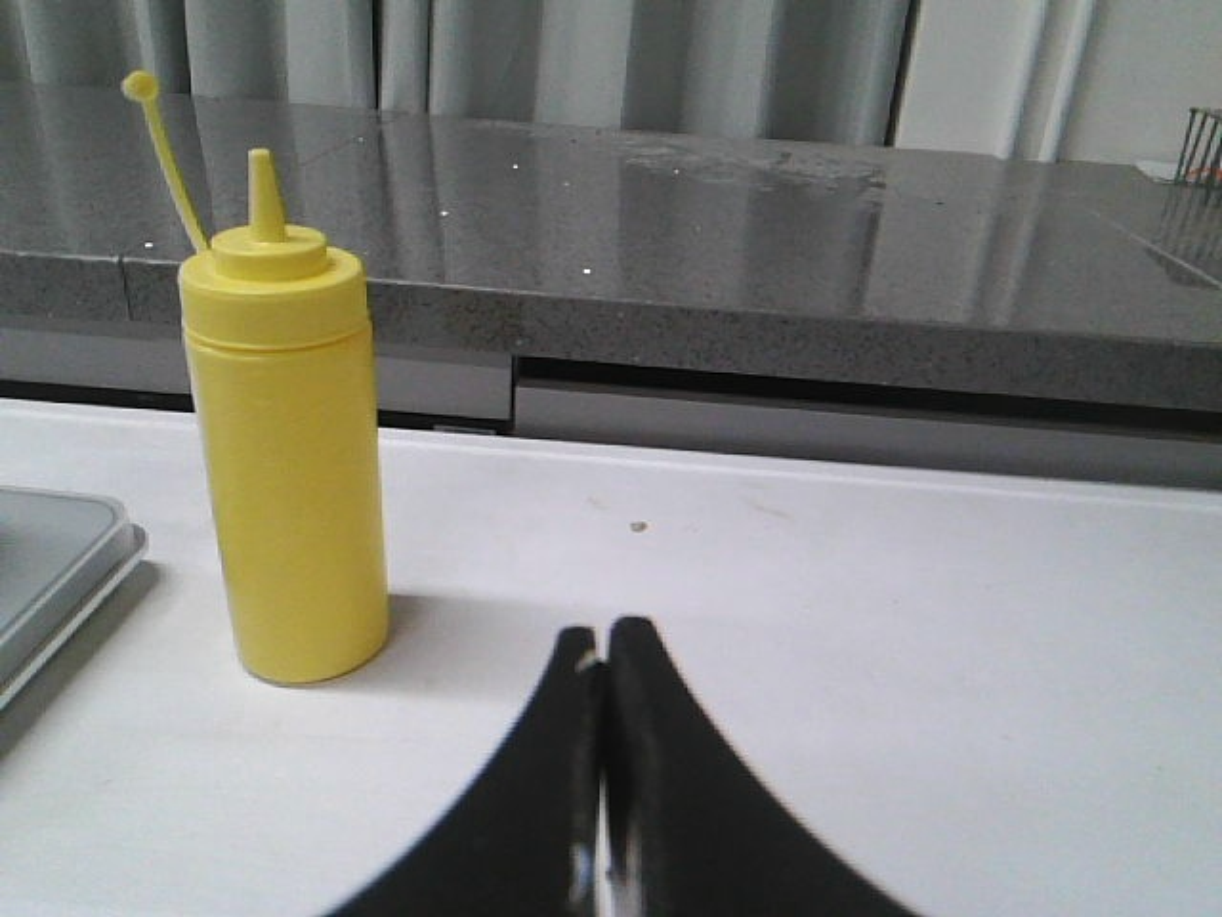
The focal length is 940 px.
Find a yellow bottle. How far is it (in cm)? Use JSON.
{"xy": [277, 335], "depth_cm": 30.6}
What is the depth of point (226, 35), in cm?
108.6
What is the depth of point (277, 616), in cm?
35.6
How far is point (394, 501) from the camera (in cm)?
50.7
